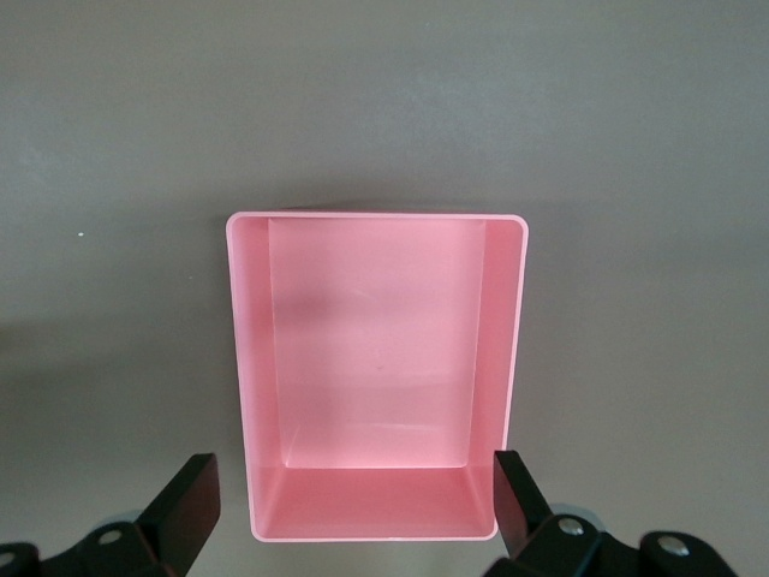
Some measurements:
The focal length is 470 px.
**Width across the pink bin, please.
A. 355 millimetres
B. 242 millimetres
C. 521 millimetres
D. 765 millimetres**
B. 242 millimetres

